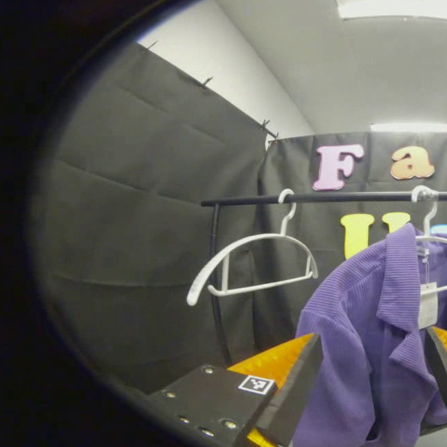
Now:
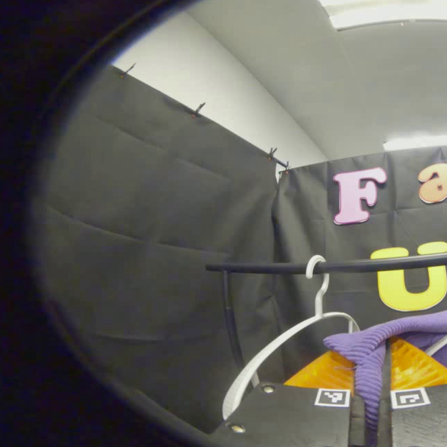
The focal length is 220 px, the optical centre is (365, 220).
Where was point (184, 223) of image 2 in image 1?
[181, 179]
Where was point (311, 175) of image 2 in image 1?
[298, 145]
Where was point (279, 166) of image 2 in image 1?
[269, 136]
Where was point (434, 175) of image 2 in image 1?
[407, 155]
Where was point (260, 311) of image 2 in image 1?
[237, 263]
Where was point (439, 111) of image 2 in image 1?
[429, 101]
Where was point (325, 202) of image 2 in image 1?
[307, 170]
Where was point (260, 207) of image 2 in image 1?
[248, 170]
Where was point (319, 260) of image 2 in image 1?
[289, 193]
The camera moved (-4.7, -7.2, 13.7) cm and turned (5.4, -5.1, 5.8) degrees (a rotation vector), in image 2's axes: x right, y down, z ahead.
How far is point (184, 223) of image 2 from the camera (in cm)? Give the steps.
Same point in image 1: (181, 179)
Lens distortion: too large to triangulate
Depth ≈ 66.6 cm
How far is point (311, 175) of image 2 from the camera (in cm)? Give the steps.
Same point in image 1: (298, 145)
Lens distortion: too large to triangulate
Depth ≈ 125.2 cm
